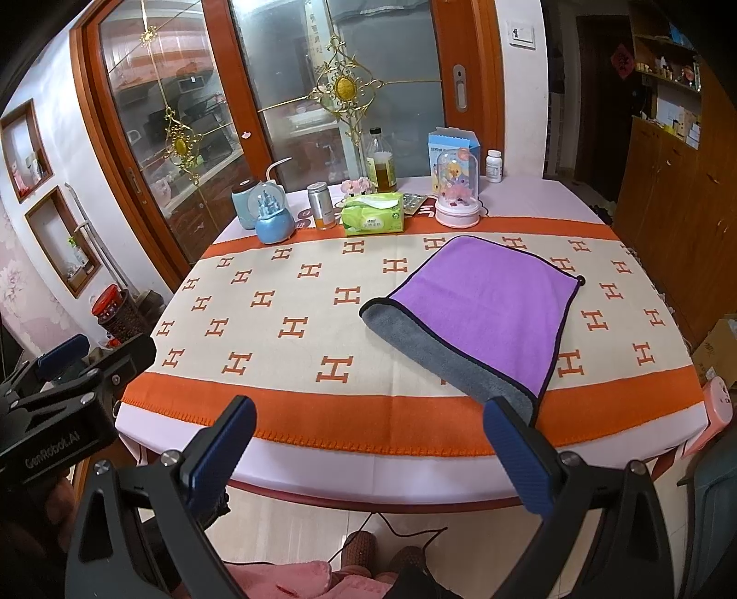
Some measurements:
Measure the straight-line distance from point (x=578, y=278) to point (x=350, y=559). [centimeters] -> The distance is about 99.6 cm.
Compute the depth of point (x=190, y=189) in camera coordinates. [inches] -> Roughly 38.6 in from the viewpoint.
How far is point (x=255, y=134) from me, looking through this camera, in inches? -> Around 30.3 in.
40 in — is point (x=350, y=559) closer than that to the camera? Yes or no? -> Yes
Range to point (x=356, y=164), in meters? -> About 0.901 m from the camera.
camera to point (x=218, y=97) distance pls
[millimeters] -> It's about 688 mm away.
